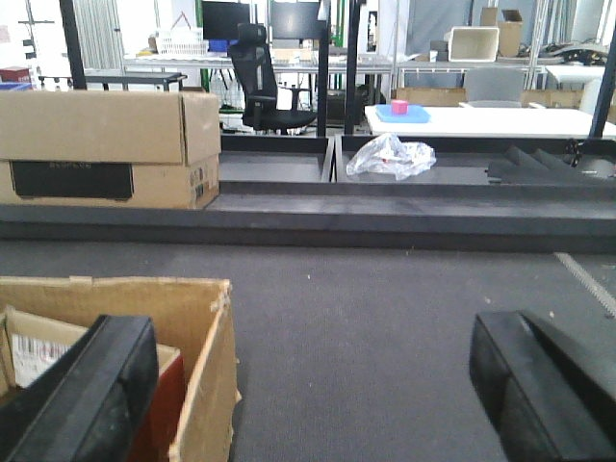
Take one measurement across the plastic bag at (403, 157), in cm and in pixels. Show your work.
Actual span ≈ 26.6 cm
Edge pixels: (357, 152), (435, 162)
Span in pixels = √((435 − 357)² + (162 − 152)²) = 79 px
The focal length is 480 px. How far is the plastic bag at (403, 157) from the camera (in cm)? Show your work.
Distance from the camera = focal length × actual span ÷ span in pixels = 480 × 26.6 ÷ 79 = 161.6 cm
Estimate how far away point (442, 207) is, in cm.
111.4
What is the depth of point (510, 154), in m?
1.792
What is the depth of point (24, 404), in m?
0.076
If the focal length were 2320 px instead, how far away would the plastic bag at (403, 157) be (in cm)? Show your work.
Distance from the camera = focal length × actual span ÷ span in pixels = 2320 × 26.6 ÷ 79 = 781.2 cm
